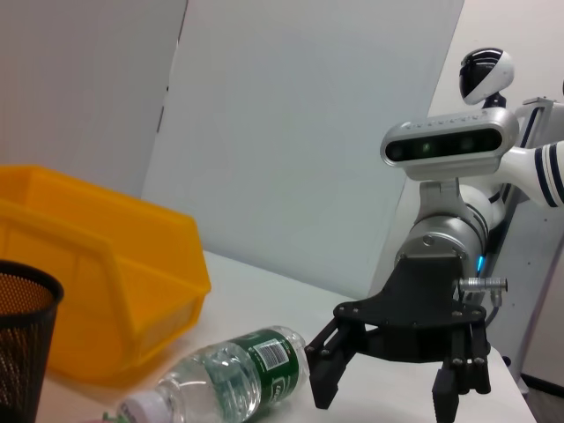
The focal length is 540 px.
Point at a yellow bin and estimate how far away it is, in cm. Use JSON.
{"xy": [98, 292], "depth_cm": 39.0}
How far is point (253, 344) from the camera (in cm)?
42.2
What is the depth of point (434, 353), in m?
0.363
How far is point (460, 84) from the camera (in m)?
2.007
